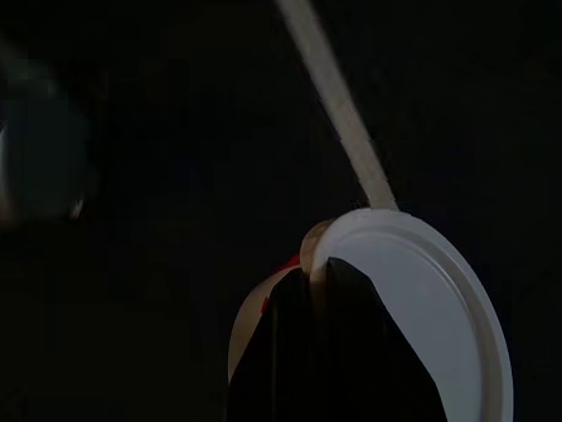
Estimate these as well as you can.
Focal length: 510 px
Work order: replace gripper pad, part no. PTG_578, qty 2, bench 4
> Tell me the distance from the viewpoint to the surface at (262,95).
Approximately 42.3cm.
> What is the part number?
The part number is PTG_578.
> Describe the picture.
In a dim view, dark gripper fingers are at a white-lidded cup, with a pale strip running across the dark background and a blurry greyish object at the left.
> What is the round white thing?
It looks like a plastic lid on a cup.
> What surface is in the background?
A very dark, nearly black surface
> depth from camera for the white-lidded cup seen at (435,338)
Approximately 12.5cm.
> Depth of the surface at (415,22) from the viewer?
Approximately 45.4cm.
